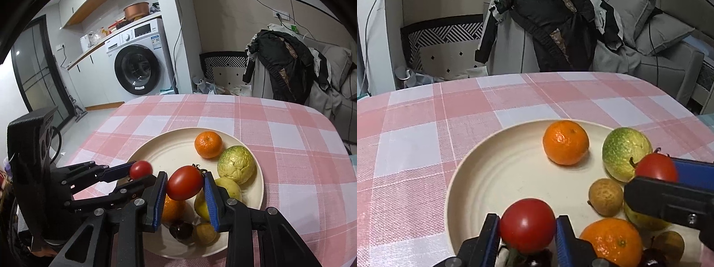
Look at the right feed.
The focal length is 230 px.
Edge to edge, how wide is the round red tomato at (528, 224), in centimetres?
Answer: 2.8 centimetres.
